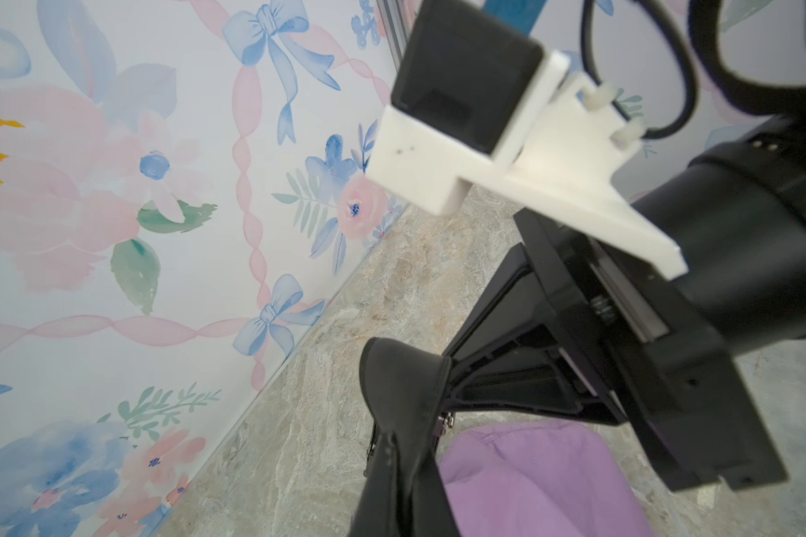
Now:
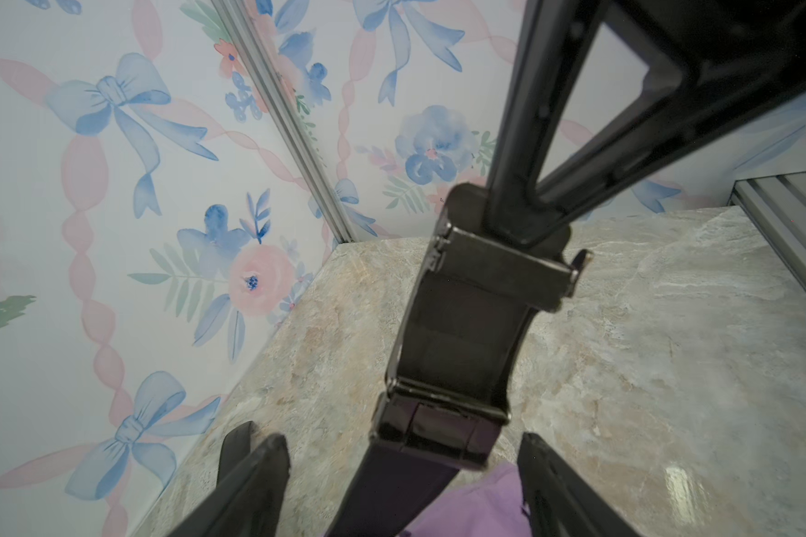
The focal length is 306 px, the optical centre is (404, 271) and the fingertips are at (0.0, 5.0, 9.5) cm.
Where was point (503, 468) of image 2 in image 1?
[566, 419]
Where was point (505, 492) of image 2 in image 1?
[566, 436]
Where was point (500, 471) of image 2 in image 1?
[564, 423]
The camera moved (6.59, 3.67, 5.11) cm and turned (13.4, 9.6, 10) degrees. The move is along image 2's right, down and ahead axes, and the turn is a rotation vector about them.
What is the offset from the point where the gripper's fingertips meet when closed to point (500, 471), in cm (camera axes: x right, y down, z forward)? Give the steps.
Same point in image 1: (564, 423)
Lens distortion: small, but non-square pixels can throw off triangulation
Depth by eye ≈ 29.3 cm
Right of the camera ≈ 9.2 cm
Down from the camera ≈ 17.9 cm
From the fingertips = (right, down, depth) - fingertips = (9.2, 17.9, 29.3) - (0.0, 5.0, 9.5) = (9.2, 12.9, 19.8) cm
Between the fingers? no
